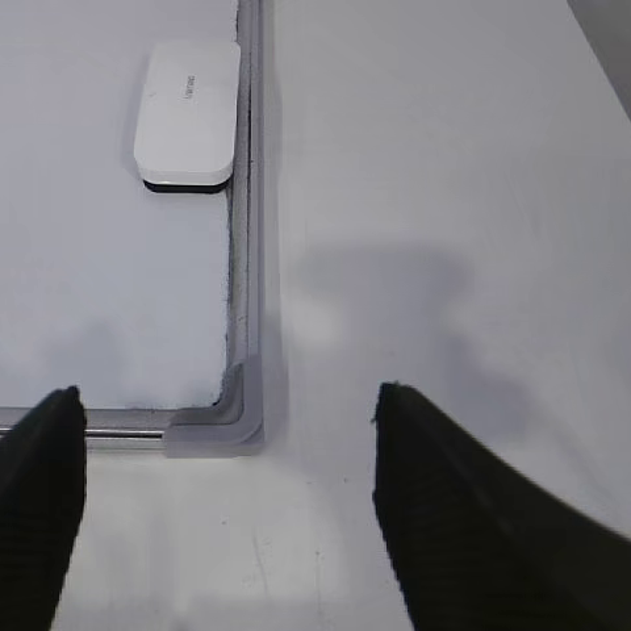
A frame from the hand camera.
Let's figure out how wide the white eraser located at 184,147 is. (in centimetres) Answer in JSON.
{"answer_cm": 6.0}
the depth at the white eraser located at 184,147? (in centimetres) Answer in JSON.
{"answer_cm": 39.1}
